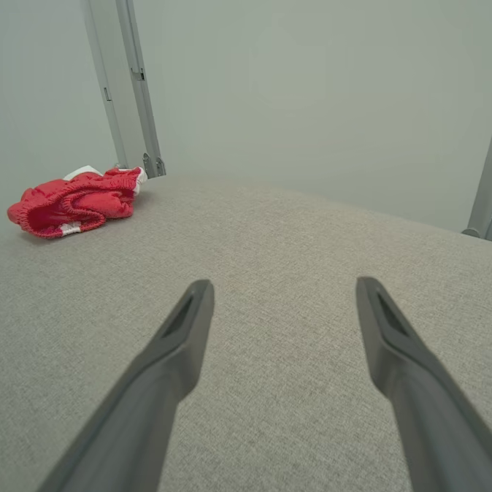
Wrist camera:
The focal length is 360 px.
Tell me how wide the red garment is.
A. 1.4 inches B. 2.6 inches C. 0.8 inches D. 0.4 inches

B

